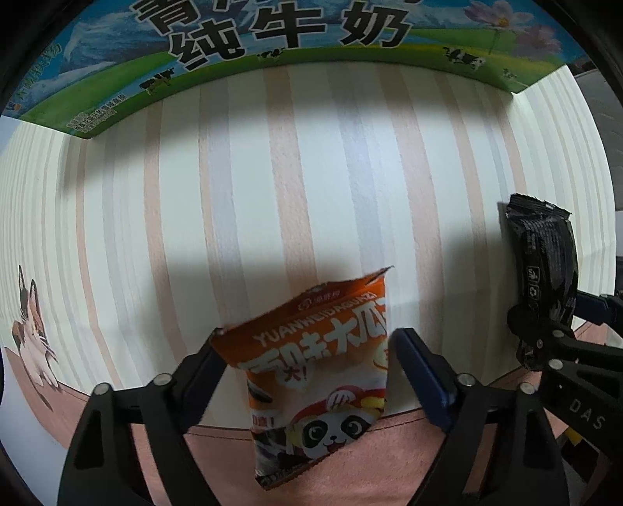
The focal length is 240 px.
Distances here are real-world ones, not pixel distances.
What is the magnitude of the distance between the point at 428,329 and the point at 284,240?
86mm

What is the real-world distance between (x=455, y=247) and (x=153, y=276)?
0.16 metres

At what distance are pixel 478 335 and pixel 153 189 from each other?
202mm

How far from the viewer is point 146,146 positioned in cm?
9.9

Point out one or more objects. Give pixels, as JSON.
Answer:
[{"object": "printed milk carton box", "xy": [273, 51]}, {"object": "striped tablecloth", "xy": [292, 175]}, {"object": "orange snack packet", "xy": [319, 370]}]

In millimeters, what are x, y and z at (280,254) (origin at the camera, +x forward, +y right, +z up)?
(105, -17, 3)

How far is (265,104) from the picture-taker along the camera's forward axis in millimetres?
98

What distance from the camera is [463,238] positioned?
10.7cm

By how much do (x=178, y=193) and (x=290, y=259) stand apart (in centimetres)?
6.7

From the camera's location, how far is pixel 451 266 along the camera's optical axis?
4.28 inches

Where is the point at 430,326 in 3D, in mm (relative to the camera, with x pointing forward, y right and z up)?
(112, 59, -35)

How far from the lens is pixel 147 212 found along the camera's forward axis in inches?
4.02

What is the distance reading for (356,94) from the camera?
9.9cm

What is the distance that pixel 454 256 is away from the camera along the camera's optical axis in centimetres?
10.8

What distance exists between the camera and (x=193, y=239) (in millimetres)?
103
